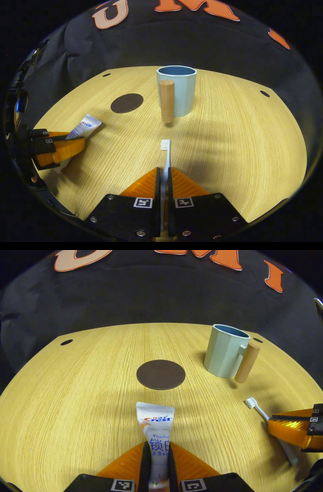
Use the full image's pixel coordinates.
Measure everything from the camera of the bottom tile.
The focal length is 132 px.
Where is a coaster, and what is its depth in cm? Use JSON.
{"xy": [161, 374], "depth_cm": 23.2}
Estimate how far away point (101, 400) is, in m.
0.192
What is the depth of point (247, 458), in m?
0.120
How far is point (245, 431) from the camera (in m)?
0.149
